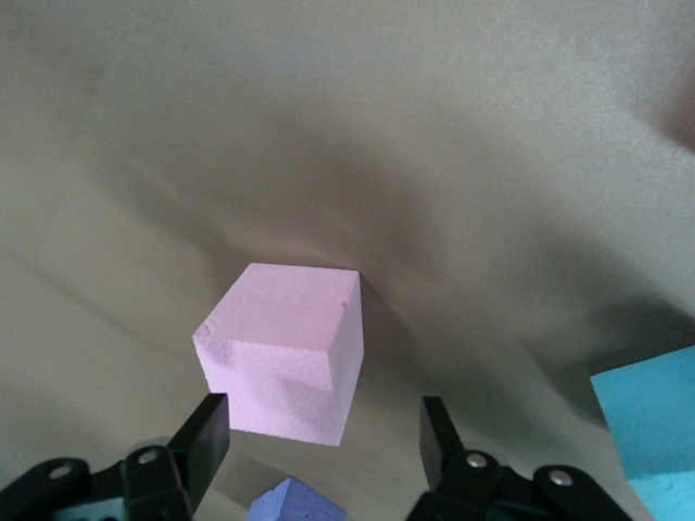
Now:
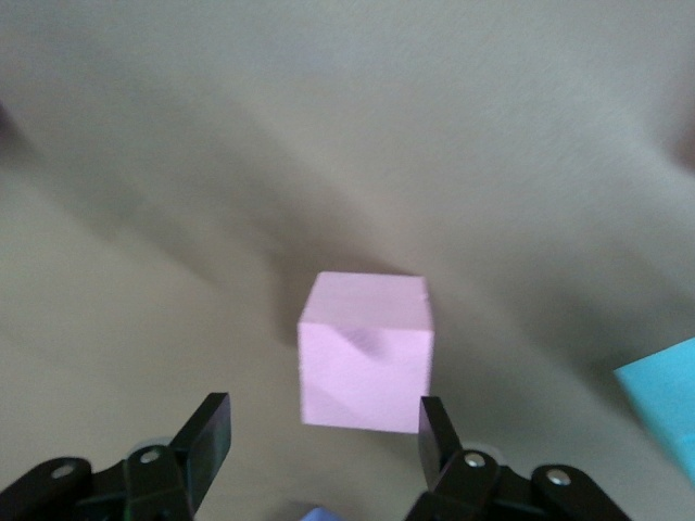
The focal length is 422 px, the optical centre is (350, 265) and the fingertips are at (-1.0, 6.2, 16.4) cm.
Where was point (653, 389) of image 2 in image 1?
[627, 409]
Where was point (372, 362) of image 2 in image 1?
[274, 377]
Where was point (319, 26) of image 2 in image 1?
out of view
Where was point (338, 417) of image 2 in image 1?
[250, 424]
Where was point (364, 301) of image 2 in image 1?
[277, 306]
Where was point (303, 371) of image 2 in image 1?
[207, 380]
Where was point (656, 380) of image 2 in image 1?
[633, 397]
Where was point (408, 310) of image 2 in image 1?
[319, 322]
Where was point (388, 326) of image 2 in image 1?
[287, 343]
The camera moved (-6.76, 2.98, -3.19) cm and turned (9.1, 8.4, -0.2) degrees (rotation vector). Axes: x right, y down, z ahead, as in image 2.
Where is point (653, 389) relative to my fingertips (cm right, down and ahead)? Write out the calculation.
Same point in image 1: (627, 409)
Lens distortion: small
Without the rotation = (627, 409) rotated by (-9.1, -8.4, 0.2) degrees = (560, 474)
Shift in x = 560 - 653 = -93 px
Pixels from centre = 560 - 350 = 210 px
Depth = (focal length * move right - pixels from centre * move ahead) / shift = (422 * (-6.76) - 210 * (-3.19)) / (-93) = (-2852.72 - (-669.9)) / (-93) = -2182.82 / (-93) = 23.5 cm
Right of the camera ~ 17.1 cm
Down from the camera ~ 7.0 cm
Offset = (right, down, depth) - fingertips = (17.1, 7.0, 23.5) - (-1.0, 6.2, 16.4) = (18.1, 0.8, 7.1) cm
Is that point where the fingertips would close? no
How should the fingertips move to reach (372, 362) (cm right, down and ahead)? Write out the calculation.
Same point in image 1: (274, 377)
Lens distortion: small
Without the rotation = (274, 377) rotated by (-9.1, -8.4, 0.2) degrees = (201, 459)
Shift in x = 201 - 372 = -171 px
Pixels from centre = 201 - 350 = -149 px
Depth = (focal length * move right - pixels from centre * move ahead) / shift = (422 * (-6.76) - (-149) * (-3.19)) / (-171) = (-2852.72 - 475.31) / (-171) = -3328.03 / (-171) = 19.5 cm
Right of the camera = (x - centre x) * depth / focal length = (372 - 350) * 19.5 / 422 = 1.0 cm
Down from the camera = (y - centre y) * depth / focal length = (362 - 265) * 19.5 / 422 = 4.5 cm
Offset = (right, down, depth) - fingertips = (1.0, 4.5, 19.5) - (-1.0, 6.2, 16.4) = (2.0, -1.7, 3.1) cm
Is that point where the fingertips would close? no
